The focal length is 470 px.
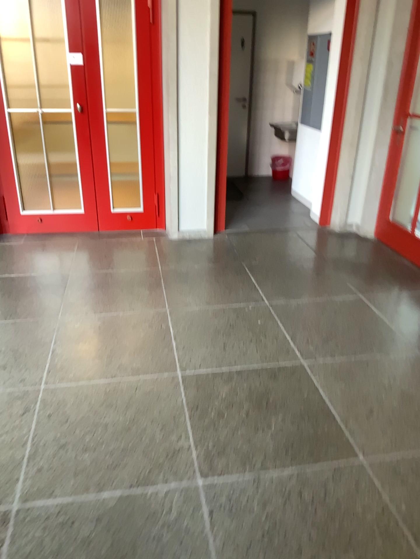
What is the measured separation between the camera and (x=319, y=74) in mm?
4492

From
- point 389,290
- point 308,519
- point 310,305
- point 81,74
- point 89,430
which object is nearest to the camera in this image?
point 308,519

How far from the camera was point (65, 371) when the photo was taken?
2422mm

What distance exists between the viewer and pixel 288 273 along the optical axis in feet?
11.9

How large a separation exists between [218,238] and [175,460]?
268 centimetres

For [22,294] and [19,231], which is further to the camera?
[19,231]

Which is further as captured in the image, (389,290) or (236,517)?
(389,290)

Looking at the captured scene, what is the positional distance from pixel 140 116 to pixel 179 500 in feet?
10.6

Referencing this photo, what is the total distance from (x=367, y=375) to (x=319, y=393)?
321 millimetres

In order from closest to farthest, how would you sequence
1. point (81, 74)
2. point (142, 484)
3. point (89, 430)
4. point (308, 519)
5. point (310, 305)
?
1. point (308, 519)
2. point (142, 484)
3. point (89, 430)
4. point (310, 305)
5. point (81, 74)

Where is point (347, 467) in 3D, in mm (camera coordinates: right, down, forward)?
(553, 766, 1886)

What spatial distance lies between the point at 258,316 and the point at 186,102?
1.96 metres

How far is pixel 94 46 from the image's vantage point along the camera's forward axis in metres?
3.73

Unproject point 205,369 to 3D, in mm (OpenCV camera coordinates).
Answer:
(-28, 481, 2463)

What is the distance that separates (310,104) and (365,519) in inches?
160

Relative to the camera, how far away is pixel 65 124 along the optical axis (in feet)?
13.0

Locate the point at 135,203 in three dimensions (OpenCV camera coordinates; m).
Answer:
(-0.77, -0.77, 4.80)

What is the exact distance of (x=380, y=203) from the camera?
414 cm

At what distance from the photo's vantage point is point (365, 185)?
4.26m

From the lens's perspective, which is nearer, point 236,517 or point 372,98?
point 236,517

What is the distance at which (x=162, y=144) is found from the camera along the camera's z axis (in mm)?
4145

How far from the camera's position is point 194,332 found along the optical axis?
2.80 meters

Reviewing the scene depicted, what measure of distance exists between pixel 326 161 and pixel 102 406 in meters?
3.25
